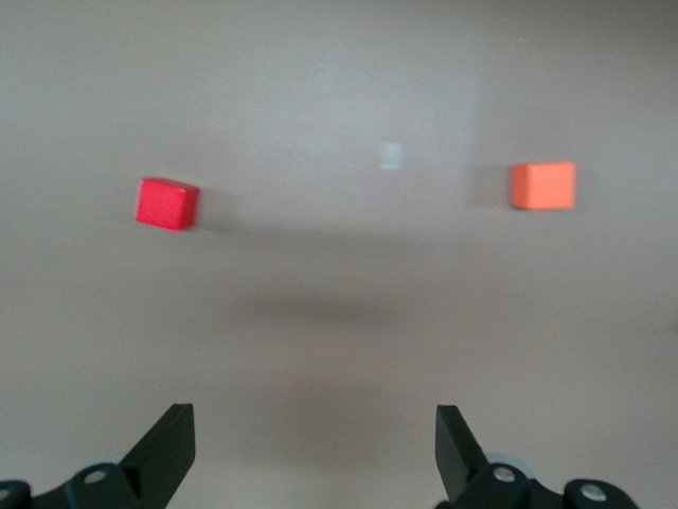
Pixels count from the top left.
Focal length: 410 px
Query: quick q: the red cube at pixel <167, 203> under 0.87 m from the cam?
Result: Yes
Query: Give me the range from the camera to the spot at <99, 128>. I need it in meters. Just the number.
Result: 0.482
Query: camera to the spot at <249, 30> longer than camera to the spot at <237, 492>?
Result: No
Query: Camera distance of the spot at <553, 469>? I need it in meters. Just the number.
Result: 0.593
Query: Need depth of the spot at <473, 488> from the camera. I need it in meters. Just the number.
Result: 0.102
Query: How far does the spot at <228, 308> lie from the point of view of this shot? I need it in meters. Just the number.
Result: 0.532
